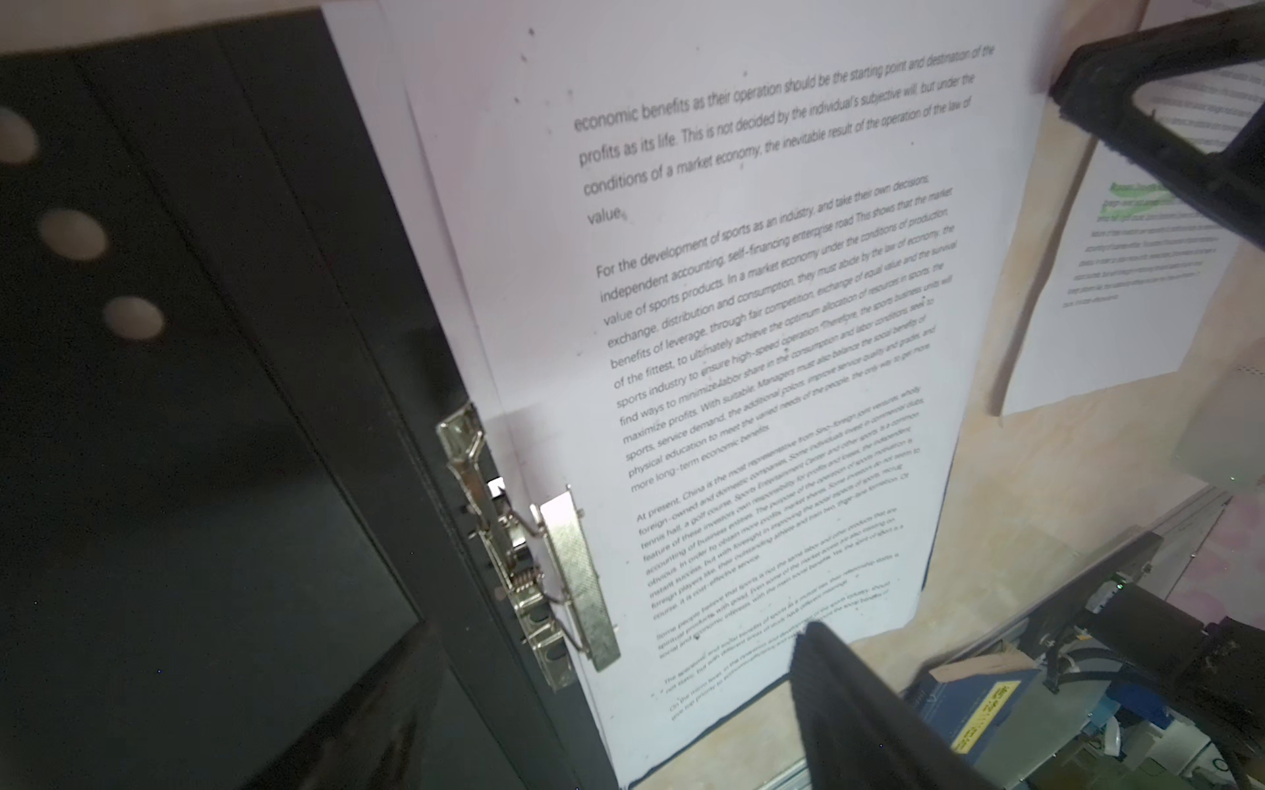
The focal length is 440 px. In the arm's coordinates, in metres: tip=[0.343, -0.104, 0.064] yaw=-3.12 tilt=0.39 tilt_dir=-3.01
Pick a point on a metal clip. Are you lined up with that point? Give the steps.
Metal clip: pixel (555, 525)
Spot straight below the gripper: (566, 541)
Gap right in the picture ≈ -0.002 m
Gap up in the picture ≈ 0.006 m
Picture right, in the arm's axes = (cos(yaw), sin(yaw)) = (cos(-3.12), sin(-3.12)) = (-1.000, -0.022)
Picture up, in the arm's axes = (-sin(yaw), cos(yaw)) = (0.022, -1.000)
Move = gap right × picture right + gap up × picture up = -0.002 × (-1.000, -0.022) + 0.006 × (0.022, -1.000) = (0.002, -0.006) m
Target = tip + move = (0.343, -0.104) + (0.002, -0.006) = (0.345, -0.110) m
Length of the move = √(0.002² + (-0.006)²) = 0.006 m
Lined up (within 0.02 m)? 0.006 < 0.02, so yes
